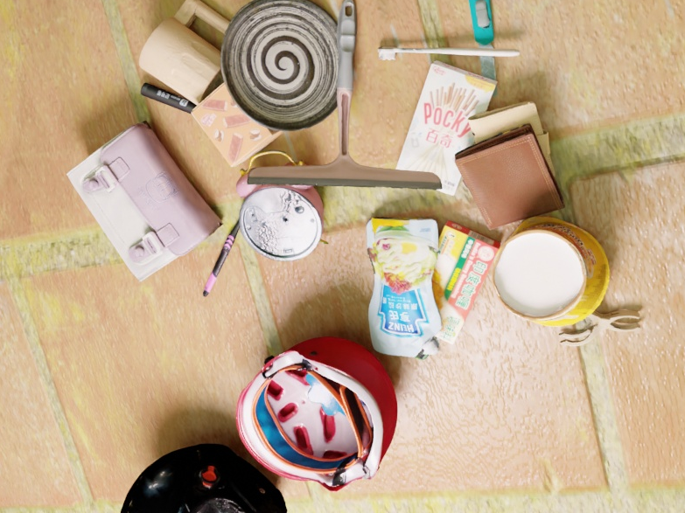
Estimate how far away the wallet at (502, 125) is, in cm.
100.1
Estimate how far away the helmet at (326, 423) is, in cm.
114.1
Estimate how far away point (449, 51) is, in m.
1.001
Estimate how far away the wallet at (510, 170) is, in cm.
99.8
